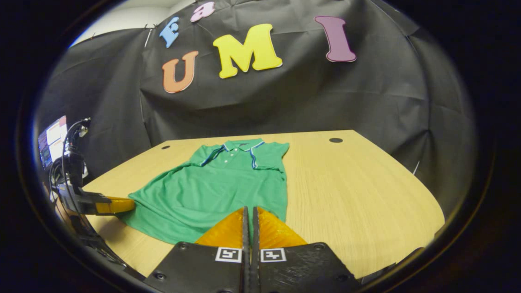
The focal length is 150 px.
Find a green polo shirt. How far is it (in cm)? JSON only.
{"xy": [230, 178], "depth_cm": 37.6}
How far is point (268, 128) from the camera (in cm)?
73.2
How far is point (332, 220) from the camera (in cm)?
19.4
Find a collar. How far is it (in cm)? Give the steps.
Pixel: (252, 143)
Edge pixels: (225, 146), (260, 143)
Apparent span = √((260 - 225)² + (146 - 143)²) = 35 px
True span ≈ 14.2 cm
Depth = focal length × true span / apparent span = 150 × 14.2 / 35 = 60.9 cm
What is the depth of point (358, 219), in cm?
17.4
